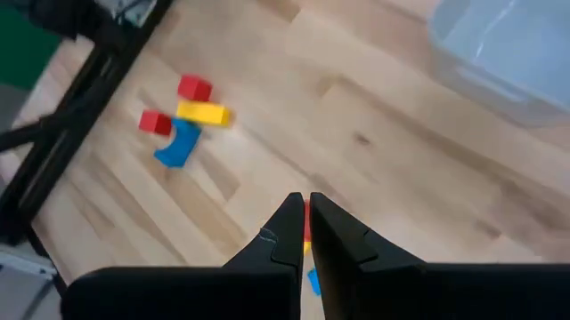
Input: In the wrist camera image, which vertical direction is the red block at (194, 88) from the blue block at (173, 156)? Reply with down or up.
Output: up
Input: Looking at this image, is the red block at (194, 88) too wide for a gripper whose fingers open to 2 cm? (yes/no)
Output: yes
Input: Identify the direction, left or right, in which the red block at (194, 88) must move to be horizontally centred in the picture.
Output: right
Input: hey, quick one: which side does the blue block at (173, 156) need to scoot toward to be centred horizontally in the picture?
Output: right
